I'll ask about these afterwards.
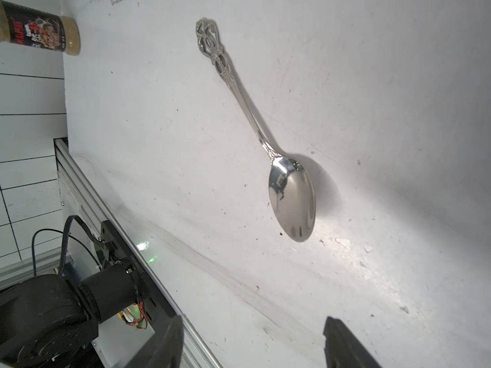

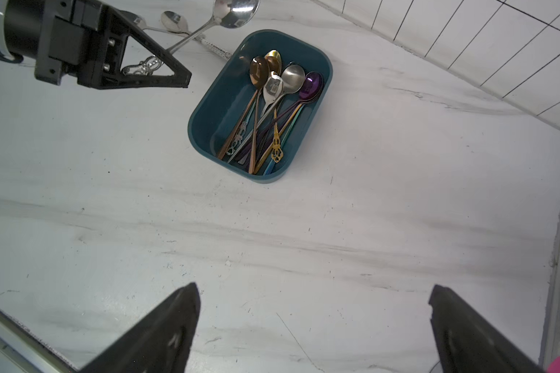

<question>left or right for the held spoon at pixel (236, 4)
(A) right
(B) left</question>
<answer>B</answer>
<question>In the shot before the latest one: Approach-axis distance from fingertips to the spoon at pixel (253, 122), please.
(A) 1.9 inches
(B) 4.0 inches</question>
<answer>B</answer>
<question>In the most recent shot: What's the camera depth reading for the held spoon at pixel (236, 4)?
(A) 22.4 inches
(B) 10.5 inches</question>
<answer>B</answer>
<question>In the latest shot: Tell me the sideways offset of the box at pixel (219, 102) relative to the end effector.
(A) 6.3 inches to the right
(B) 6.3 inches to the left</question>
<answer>B</answer>
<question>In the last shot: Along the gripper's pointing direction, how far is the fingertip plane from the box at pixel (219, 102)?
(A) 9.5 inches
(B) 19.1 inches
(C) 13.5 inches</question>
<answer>C</answer>
